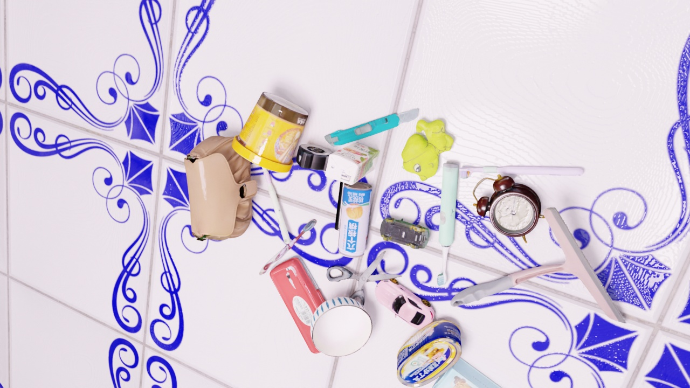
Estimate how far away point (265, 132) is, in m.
0.86
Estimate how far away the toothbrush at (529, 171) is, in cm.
80.4
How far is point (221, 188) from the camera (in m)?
0.91
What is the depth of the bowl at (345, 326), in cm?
94.5
